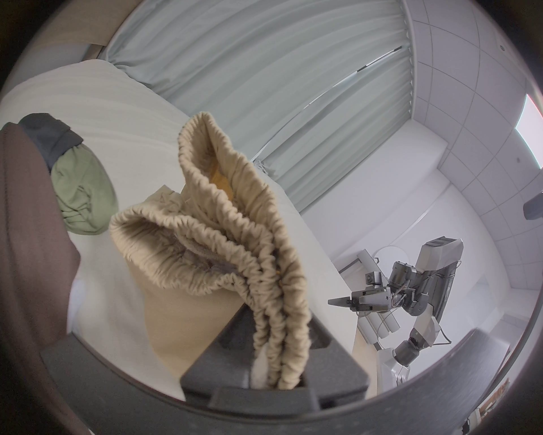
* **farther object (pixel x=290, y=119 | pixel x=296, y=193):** pixel x=296, y=193
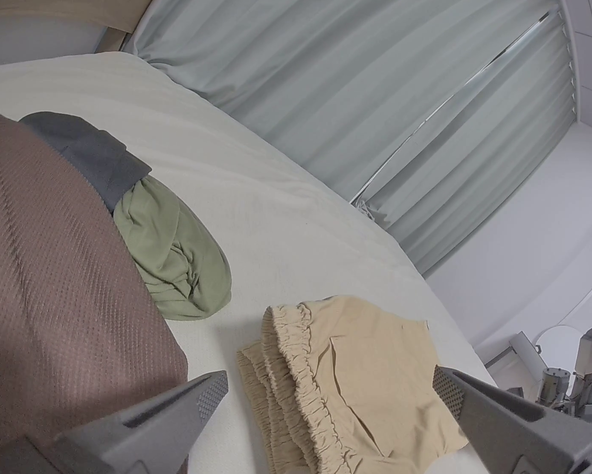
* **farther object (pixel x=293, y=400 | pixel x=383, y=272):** pixel x=383, y=272
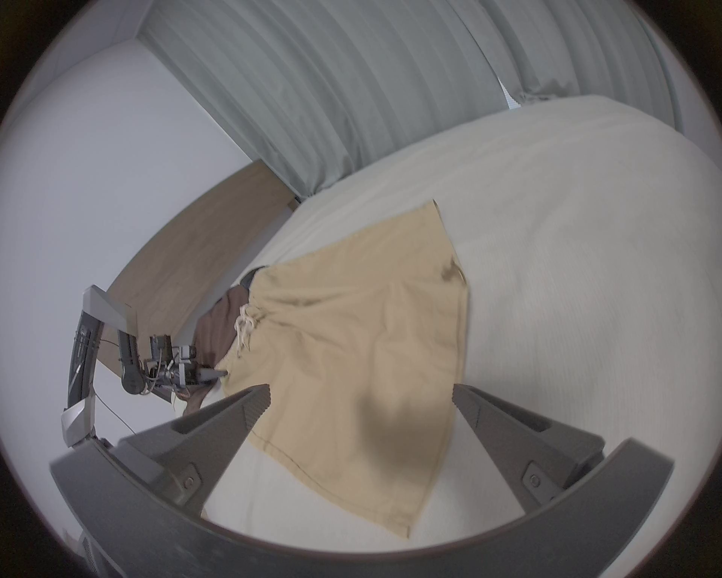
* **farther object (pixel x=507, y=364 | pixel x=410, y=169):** pixel x=410, y=169
